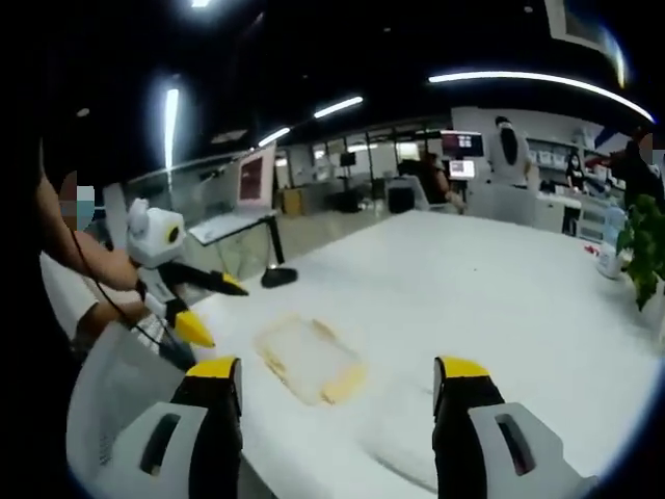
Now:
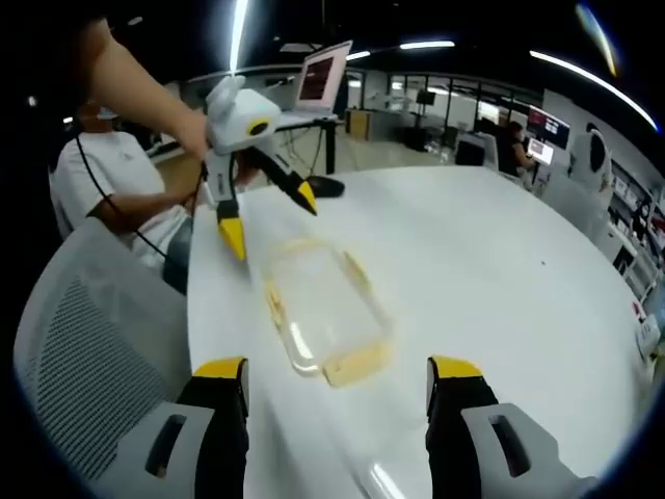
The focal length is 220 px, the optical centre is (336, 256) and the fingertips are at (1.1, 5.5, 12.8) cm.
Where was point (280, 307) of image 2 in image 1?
[281, 365]
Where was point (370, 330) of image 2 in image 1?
[346, 362]
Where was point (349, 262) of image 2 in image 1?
[316, 325]
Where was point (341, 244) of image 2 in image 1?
[308, 315]
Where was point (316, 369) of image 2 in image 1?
[318, 397]
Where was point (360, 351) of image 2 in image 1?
[344, 377]
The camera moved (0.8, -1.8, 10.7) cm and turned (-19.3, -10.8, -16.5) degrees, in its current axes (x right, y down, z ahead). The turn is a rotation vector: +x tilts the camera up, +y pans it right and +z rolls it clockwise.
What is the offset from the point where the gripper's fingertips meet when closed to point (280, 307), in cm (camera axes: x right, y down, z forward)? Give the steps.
In image 1: (281, 365)
Lens distortion: too large to triangulate
Estimated depth: about 20.8 cm
Right of the camera: about -5.5 cm
Down from the camera: about 5.0 cm
Offset = (right, down, depth) - fingertips = (-5.5, 5.0, 20.8) - (1.1, 5.5, 12.8) = (-6.6, -0.5, 8.0) cm
Is that point where the fingertips would close? no
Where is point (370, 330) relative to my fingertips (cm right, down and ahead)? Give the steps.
In image 1: (346, 362)
Lens distortion: too large to triangulate
Estimated depth: about 21.9 cm
Right of the camera: about 3.6 cm
Down from the camera: about 7.7 cm
Offset = (right, down, depth) - fingertips = (3.6, 7.7, 21.9) - (1.1, 5.5, 12.8) = (2.5, 2.2, 9.1) cm
Is that point where the fingertips would close? no
